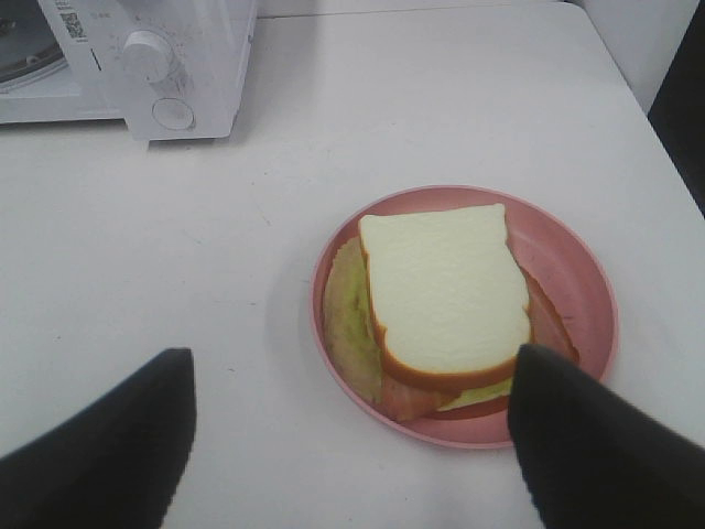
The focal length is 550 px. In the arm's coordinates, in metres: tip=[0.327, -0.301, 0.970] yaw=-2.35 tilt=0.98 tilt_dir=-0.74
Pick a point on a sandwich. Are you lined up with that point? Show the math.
Sandwich: at (441, 293)
Spot straight below the gripper: below the image
Offset right in the image ~ 0.053 m
Offset up in the image ~ 0.135 m
Image right, in the arm's axes = (cos(yaw), sin(yaw)) = (cos(-2.35), sin(-2.35)) = (-0.703, -0.711)
Image up, in the arm's axes = (-sin(yaw), cos(yaw)) = (0.711, -0.703)
Move = offset right * image right + offset up * image up = 0.053 * (-0.703, -0.711) + 0.135 * (0.711, -0.703) = (0.059, -0.133) m
New position = tip + move = (0.327, -0.301) + (0.059, -0.133) = (0.386, -0.434) m
Length of the move = sqrt(0.059**2 + (-0.133)**2) = 0.145 m
Lined up (within 0.02 m)? 0.145 >= 0.02, so no
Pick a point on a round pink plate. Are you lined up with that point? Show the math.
Round pink plate: at (573, 265)
Spot straight below the gripper: below the image
Offset right in the image ~ 0.159 m
Offset up in the image ~ 0.179 m
Image right, in the arm's axes = (cos(yaw), sin(yaw)) = (cos(-2.35), sin(-2.35)) = (-0.703, -0.711)
Image up, in the arm's axes = (-sin(yaw), cos(yaw)) = (0.711, -0.703)
Move = offset right * image right + offset up * image up = 0.159 * (-0.703, -0.711) + 0.179 * (0.711, -0.703) = (0.015, -0.239) m
New position = tip + move = (0.327, -0.301) + (0.015, -0.239) = (0.342, -0.540) m
Length of the move = sqrt(0.015**2 + (-0.239)**2) = 0.239 m
Lined up (within 0.02 m)? 0.239 >= 0.02, so no
